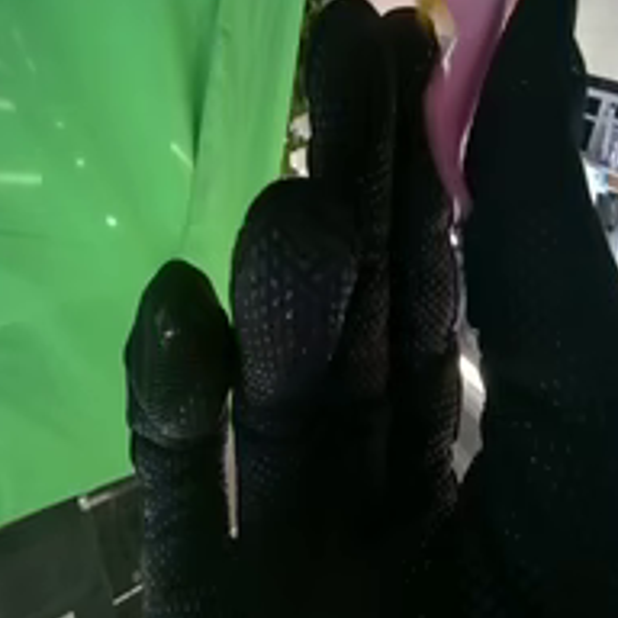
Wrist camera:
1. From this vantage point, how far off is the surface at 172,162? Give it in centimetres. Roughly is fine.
115 cm.
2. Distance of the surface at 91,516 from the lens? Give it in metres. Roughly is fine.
2.34 m.
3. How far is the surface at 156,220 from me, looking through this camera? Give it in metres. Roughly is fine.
1.16 m.
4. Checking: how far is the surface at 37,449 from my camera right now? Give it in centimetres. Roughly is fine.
114 cm.
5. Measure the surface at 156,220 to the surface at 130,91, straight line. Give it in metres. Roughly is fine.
0.23 m.
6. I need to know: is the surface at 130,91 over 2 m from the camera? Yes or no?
No.
